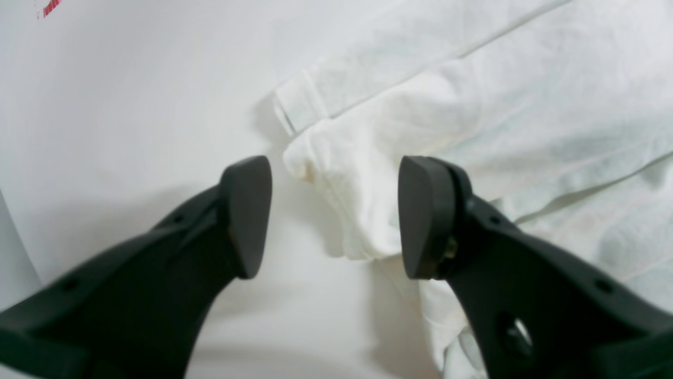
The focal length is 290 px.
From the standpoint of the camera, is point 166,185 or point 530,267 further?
point 166,185

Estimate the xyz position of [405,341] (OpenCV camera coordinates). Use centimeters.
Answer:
(4.4, 10.3, 19.8)

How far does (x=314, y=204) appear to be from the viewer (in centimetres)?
19.1

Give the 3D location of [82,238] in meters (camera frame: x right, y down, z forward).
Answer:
(-0.242, 0.043, 0.264)

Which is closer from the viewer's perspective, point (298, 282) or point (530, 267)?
point (530, 267)

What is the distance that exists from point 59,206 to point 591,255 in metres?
0.412

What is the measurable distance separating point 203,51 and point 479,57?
0.169 metres

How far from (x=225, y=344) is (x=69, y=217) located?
0.616ft

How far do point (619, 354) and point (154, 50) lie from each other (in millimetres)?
262

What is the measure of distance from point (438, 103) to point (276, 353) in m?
0.222

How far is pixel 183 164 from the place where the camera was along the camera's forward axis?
21.3 cm

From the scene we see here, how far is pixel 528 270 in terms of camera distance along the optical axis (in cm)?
6.2

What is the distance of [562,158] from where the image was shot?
0.481ft

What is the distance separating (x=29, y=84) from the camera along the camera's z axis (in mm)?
238

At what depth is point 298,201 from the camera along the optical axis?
193 millimetres

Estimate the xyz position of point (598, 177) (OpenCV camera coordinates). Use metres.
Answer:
(0.132, -0.008, 0.146)

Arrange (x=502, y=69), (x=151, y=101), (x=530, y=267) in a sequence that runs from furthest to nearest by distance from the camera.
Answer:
(x=151, y=101), (x=502, y=69), (x=530, y=267)

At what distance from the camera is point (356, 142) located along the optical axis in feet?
0.522

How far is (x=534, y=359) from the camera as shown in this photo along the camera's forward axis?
0.061 meters

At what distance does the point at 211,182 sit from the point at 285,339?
135mm

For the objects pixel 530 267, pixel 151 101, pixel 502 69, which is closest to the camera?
pixel 530 267

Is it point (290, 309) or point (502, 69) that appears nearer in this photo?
point (502, 69)

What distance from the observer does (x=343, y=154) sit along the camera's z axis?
159mm
